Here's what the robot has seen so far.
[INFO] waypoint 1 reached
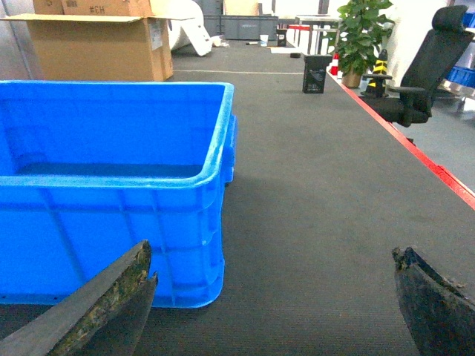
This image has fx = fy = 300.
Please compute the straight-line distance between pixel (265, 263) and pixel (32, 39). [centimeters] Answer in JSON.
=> {"estimate_cm": 130.5}
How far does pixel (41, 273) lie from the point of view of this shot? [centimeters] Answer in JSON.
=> {"estimate_cm": 30.7}
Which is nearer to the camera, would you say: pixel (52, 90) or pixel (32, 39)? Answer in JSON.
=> {"estimate": "pixel (52, 90)"}
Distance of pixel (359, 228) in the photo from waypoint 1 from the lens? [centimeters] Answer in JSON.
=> {"estimate_cm": 45.9}
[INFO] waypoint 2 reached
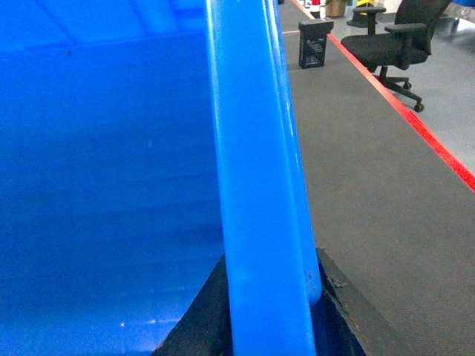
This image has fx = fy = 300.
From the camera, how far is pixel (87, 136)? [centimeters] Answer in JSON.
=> {"estimate_cm": 24.6}
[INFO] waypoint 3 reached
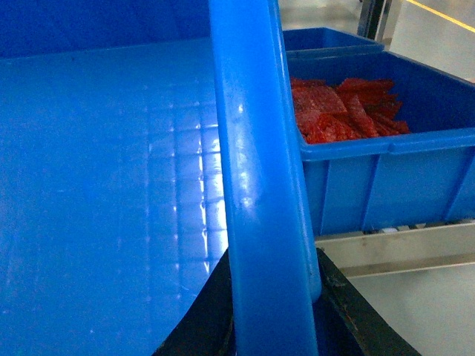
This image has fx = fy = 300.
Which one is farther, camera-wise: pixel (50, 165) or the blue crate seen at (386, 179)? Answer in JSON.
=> {"estimate": "blue crate seen at (386, 179)"}
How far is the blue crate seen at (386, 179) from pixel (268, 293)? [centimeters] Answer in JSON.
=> {"estimate_cm": 40.6}
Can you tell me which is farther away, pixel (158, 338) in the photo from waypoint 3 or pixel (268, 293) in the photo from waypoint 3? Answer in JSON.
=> {"estimate": "pixel (158, 338) in the photo from waypoint 3"}
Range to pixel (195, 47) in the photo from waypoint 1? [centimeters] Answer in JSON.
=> {"estimate_cm": 185.4}
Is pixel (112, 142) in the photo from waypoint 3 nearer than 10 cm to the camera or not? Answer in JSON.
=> {"estimate": false}
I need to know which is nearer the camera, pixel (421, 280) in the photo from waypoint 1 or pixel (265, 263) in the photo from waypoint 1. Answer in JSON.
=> {"estimate": "pixel (421, 280) in the photo from waypoint 1"}
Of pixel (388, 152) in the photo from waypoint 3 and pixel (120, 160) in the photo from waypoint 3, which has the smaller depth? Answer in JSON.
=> {"estimate": "pixel (120, 160) in the photo from waypoint 3"}
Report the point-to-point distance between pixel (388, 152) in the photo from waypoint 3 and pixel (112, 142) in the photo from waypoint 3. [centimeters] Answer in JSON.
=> {"estimate_cm": 31.8}
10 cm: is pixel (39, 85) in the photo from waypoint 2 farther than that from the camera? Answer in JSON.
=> {"estimate": true}
